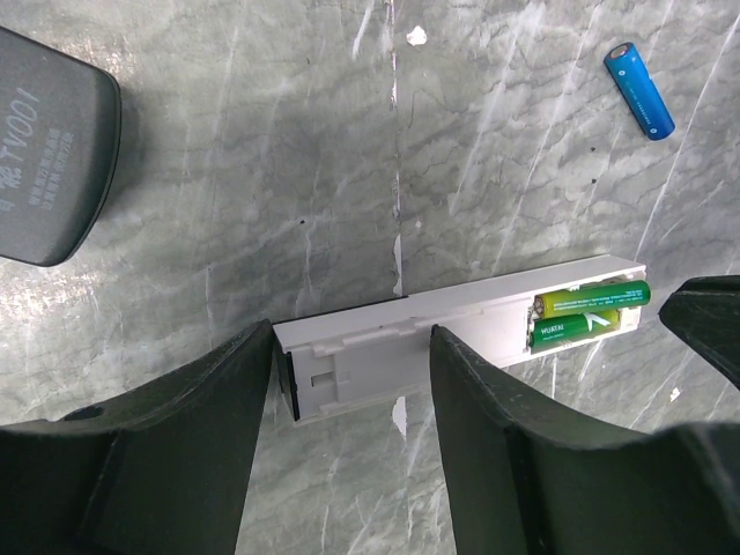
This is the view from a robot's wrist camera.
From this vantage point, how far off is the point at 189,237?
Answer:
Somewhere near 13.7 centimeters.
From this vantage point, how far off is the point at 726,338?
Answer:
Somewhere near 14.9 centimeters.
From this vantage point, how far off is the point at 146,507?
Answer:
Somewhere near 6.7 centimeters.
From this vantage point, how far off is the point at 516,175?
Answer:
Somewhere near 17.4 centimeters.
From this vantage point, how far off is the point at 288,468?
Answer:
Somewhere near 17.5 centimeters.
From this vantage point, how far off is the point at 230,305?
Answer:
Somewhere near 14.8 centimeters.
